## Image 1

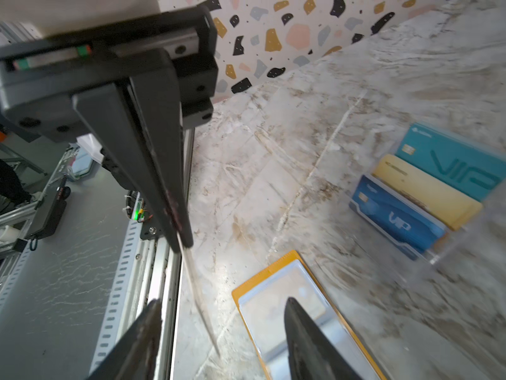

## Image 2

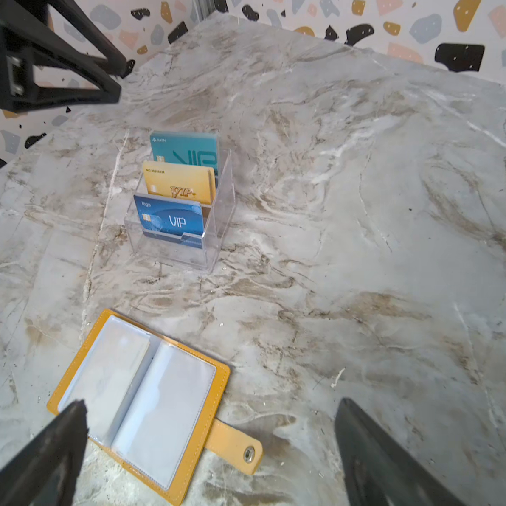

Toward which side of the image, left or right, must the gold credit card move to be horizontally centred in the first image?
left

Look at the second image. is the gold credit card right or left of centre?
left

